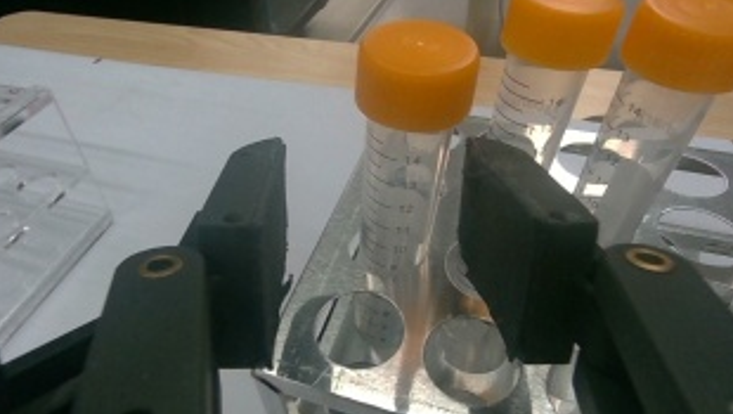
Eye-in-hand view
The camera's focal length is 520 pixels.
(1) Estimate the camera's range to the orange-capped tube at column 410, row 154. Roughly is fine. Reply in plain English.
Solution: Seen from the camera, the orange-capped tube at column 410, row 154 lies at a depth of 4 inches.
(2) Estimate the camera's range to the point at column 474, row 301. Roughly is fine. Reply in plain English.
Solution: Seen from the camera, the point at column 474, row 301 lies at a depth of 4 inches.
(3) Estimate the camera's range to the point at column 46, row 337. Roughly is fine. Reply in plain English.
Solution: Seen from the camera, the point at column 46, row 337 lies at a depth of 8 inches.
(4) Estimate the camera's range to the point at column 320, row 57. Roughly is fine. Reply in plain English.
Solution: Seen from the camera, the point at column 320, row 57 lies at a depth of 15 inches.
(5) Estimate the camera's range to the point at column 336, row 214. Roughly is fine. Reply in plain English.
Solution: Seen from the camera, the point at column 336, row 214 lies at a depth of 5 inches.
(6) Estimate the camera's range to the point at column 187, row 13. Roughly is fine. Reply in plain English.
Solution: Seen from the camera, the point at column 187, row 13 lies at a depth of 51 inches.
